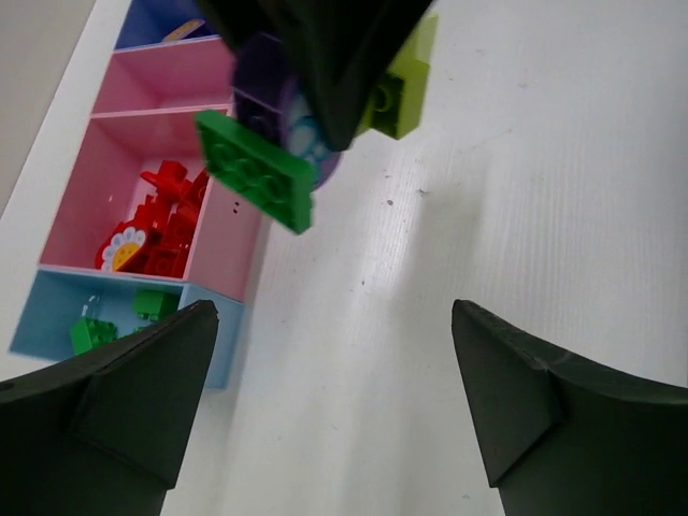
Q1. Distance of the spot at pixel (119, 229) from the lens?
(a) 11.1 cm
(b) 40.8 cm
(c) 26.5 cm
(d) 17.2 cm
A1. b

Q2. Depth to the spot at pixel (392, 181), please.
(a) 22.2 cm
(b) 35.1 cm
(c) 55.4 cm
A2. b

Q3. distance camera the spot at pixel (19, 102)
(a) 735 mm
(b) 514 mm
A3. b

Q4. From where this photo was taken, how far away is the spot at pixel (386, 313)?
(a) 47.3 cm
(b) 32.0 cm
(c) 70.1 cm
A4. b

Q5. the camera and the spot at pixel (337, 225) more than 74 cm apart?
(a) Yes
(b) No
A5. b

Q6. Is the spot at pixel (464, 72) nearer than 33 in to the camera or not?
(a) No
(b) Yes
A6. b

